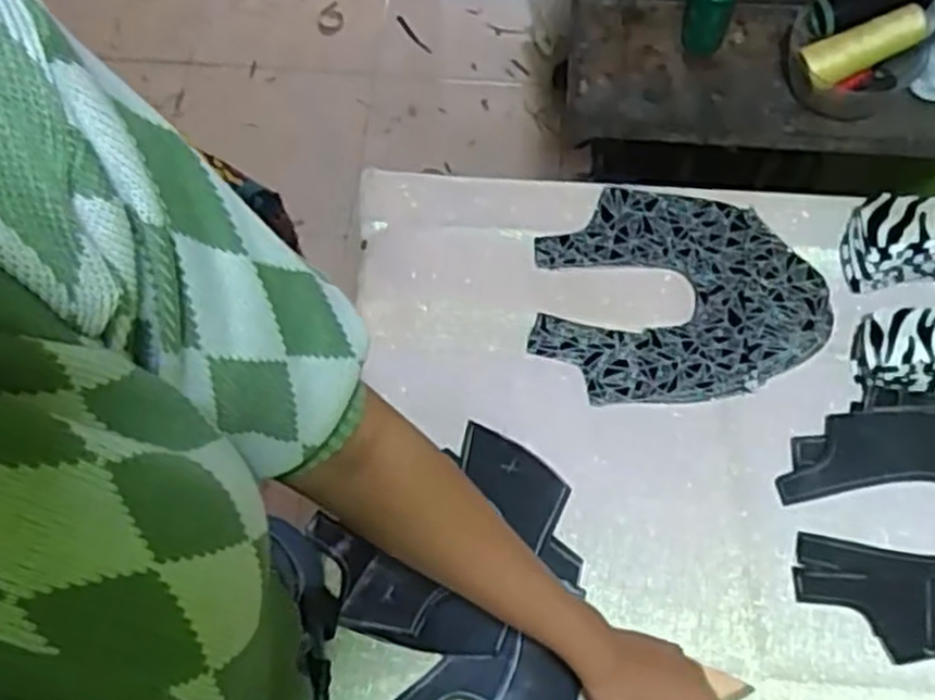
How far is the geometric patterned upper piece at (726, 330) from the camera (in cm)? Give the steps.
Opposite edges: (532, 326), (833, 326)
Physical size: about 25.7 cm
Size in pixels = 833 - 532 = 301 px
Focal length: about 870 px
Distance = focal length * physical size / size in pixels = 870 * 25.7 / 301 = 74.3 cm
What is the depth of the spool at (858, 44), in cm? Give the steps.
Opposite edges: (805, 70), (934, 17)
Physical size: about 13.2 cm
Size in pixels = sqrt((934 - 805)^2 + (70 - 17)^2) = 139 px
Distance = focal length * physical size / size in pixels = 870 * 13.2 / 139 = 82.6 cm
